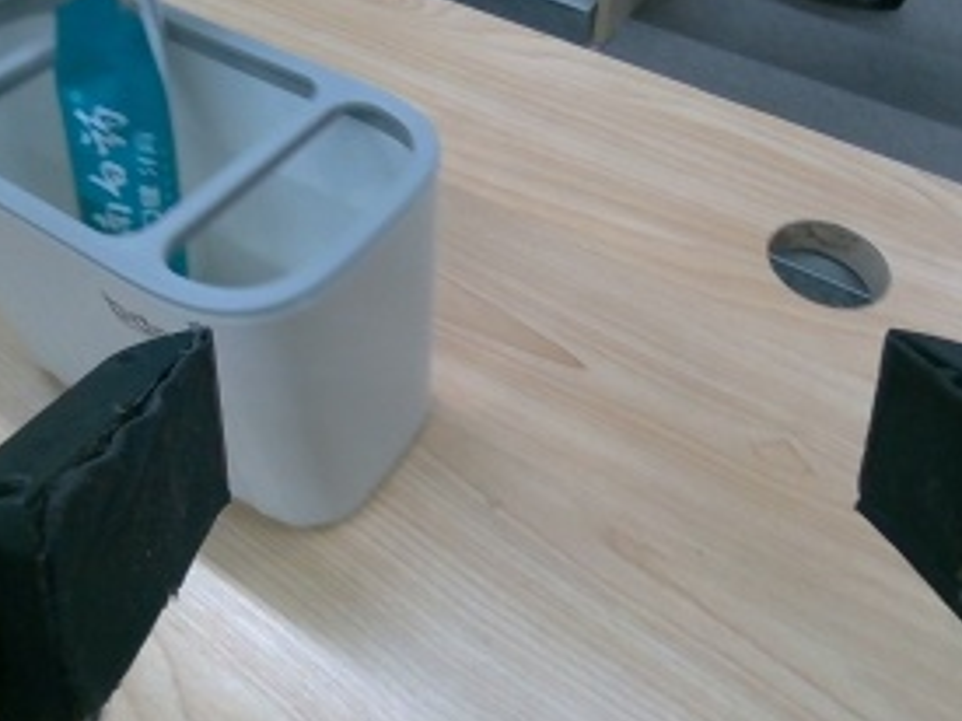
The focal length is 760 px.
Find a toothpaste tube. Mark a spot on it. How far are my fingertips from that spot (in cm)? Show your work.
Where the fingertips would meet: pixel (538, 358), depth ≈ 11.2 cm
Toothpaste tube: pixel (120, 187), depth ≈ 20.3 cm
Forward = object depth − fingertip depth = 20.3 − 11.2 = 9.1 cm
Right of the fingertips ≈ -10.5 cm
Down from the fingertips ≈ -4.1 cm
Distance = √(forward² + right² + down²) = √(9.1² + (-10.5)² + (-4.1)²) = 14.5 cm
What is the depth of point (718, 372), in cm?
27.6
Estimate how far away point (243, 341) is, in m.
0.15
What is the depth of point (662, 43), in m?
1.52
